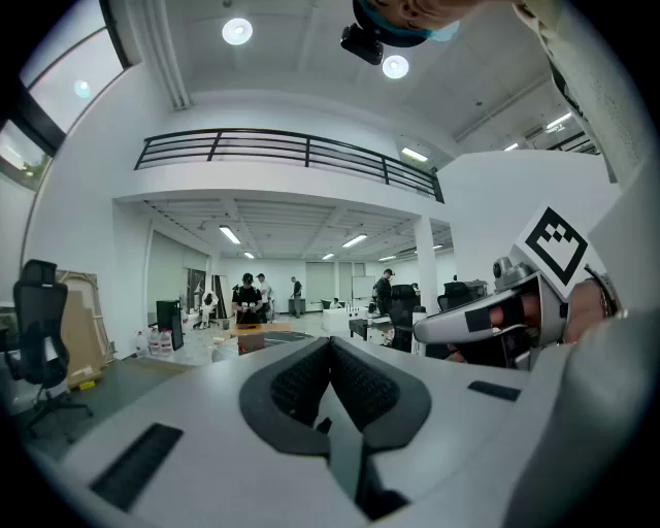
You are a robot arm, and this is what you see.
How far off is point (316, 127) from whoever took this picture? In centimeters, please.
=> I'd estimate 247.1 cm.
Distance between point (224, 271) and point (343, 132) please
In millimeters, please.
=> About 6614 mm, straight-line.
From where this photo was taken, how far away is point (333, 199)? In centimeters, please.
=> The camera is 216.8 cm from point (333, 199).
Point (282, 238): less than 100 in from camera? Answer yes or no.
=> No
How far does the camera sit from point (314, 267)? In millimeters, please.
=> 6637 mm.
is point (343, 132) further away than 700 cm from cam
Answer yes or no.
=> No
